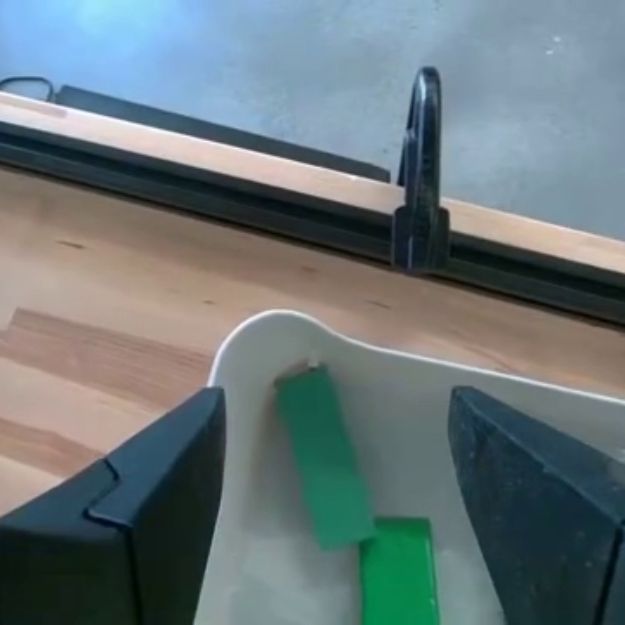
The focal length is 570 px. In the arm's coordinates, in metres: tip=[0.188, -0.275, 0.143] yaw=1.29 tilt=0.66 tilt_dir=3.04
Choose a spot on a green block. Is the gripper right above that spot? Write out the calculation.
Green block: at (308, 407)
Going straight down, the gripper lands at: (360, 451)
Gap right in the picture ~ -0.022 m
Gap up in the picture ~ 0.018 m
Picture right, in the arm's axes = (cos(yaw), sin(yaw)) = (cos(1.29), sin(1.29)) = (0.277, 0.961)
Picture up, in the arm's axes = (-sin(yaw), cos(yaw)) = (-0.961, 0.277)
Move = gap right * picture right + gap up * picture up = -0.022 * (0.277, 0.961) + 0.018 * (-0.961, 0.277) = (-0.023, -0.016) m
Goal = tip + move = (0.188, -0.275) + (-0.023, -0.016) = (0.165, -0.291) m
Length of the move = sqrt((-0.023)**2 + (-0.016)**2) = 0.028 m
Lined up (within 0.02 m)? 0.028 >= 0.02, so no
